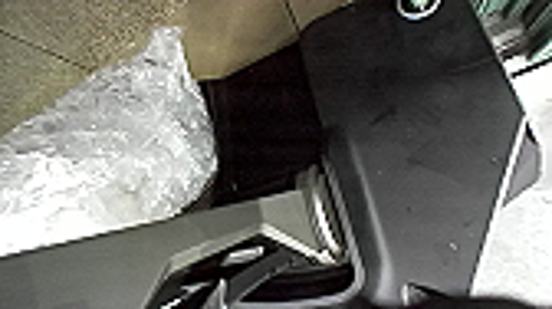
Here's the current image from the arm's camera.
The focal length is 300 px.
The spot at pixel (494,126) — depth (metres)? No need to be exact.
0.35
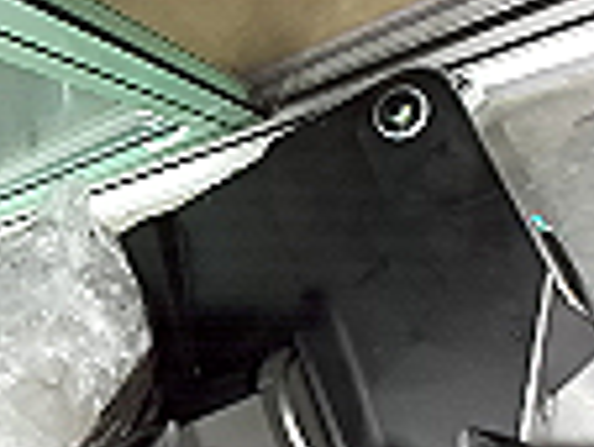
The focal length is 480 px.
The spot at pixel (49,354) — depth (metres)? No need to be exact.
0.39
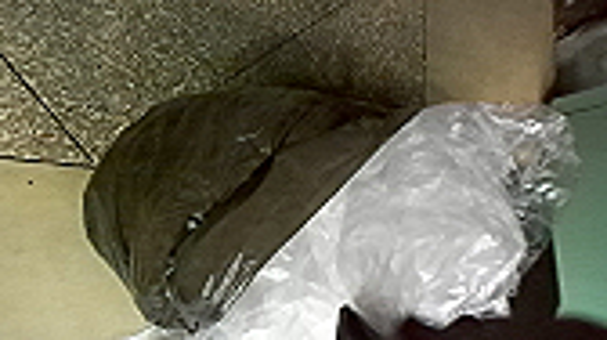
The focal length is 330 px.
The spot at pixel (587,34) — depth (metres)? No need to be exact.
1.13
